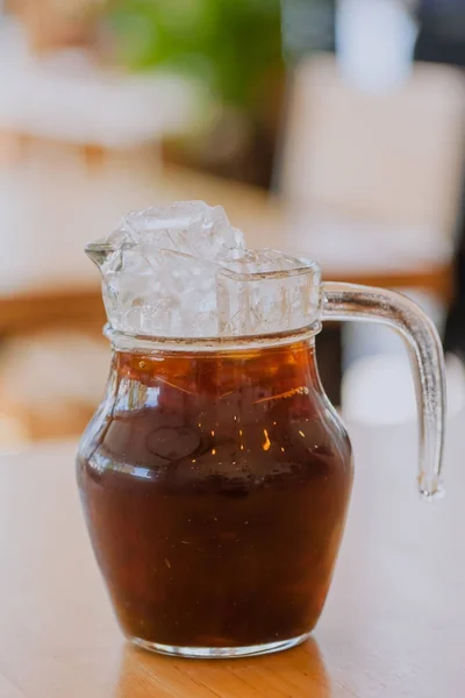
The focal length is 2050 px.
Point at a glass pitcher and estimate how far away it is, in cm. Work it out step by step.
Location: (227, 434)
Edges: (216, 654), (223, 214)
Size in pixels = sqrt((223 - 216)**2 + (654 - 214)**2) = 440 px
Real size ~ 13.8 cm
Depth = focal length * real size / size in pixels = 2050 * 13.8 / 440 = 64.3 cm
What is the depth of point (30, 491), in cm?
83.5
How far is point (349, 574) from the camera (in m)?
0.732
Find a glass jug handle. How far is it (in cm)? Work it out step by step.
Location: (417, 354)
Edges: (369, 286), (441, 491)
Size in pixels = sqrt((441 - 369)**2 + (491 - 286)**2) = 217 px
Real size ~ 7.1 cm
Depth = focal length * real size / size in pixels = 2050 * 7.1 / 217 = 67.1 cm
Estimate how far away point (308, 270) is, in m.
0.646
